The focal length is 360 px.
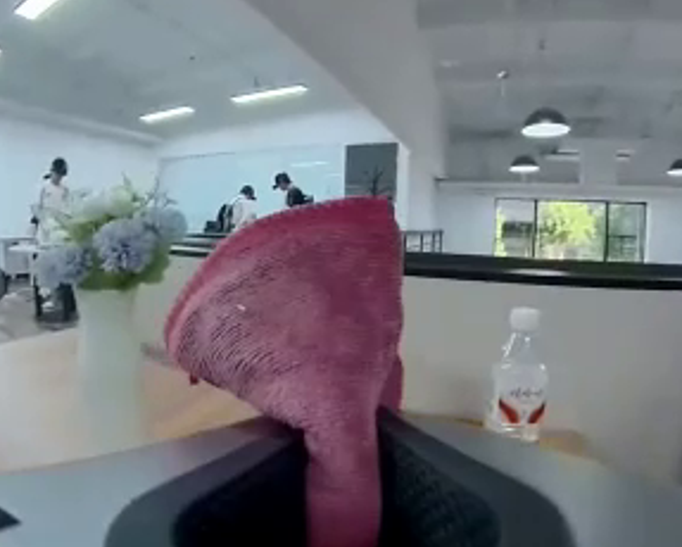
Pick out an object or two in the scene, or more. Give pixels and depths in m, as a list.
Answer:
- pink cloth (302, 355): 0.097 m

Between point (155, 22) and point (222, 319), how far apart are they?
4620 millimetres

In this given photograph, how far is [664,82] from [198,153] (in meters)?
7.11

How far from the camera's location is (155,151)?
224.08 inches

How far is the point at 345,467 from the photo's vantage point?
0.09m

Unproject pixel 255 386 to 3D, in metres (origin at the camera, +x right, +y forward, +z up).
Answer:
(-0.024, 0.098, -0.032)

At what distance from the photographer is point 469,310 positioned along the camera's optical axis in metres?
0.53

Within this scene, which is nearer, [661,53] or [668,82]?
[661,53]

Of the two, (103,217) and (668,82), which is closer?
(103,217)

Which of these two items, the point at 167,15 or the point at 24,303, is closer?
the point at 167,15

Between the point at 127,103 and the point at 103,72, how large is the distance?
944 mm

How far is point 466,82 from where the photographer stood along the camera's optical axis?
439.7 centimetres

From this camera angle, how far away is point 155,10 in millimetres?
2993

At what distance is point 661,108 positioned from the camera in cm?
393.2

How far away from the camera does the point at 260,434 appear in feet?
0.30

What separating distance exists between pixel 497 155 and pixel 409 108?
2461 millimetres

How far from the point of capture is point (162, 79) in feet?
14.69

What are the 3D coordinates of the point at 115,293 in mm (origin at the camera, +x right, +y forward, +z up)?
(-248, 361, -26)
